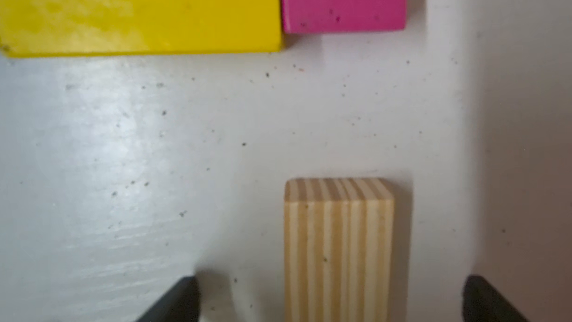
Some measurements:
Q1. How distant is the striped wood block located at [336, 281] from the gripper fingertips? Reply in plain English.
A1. The gap from the gripper tips to the striped wood block located at [336, 281] is around 0.010 m.

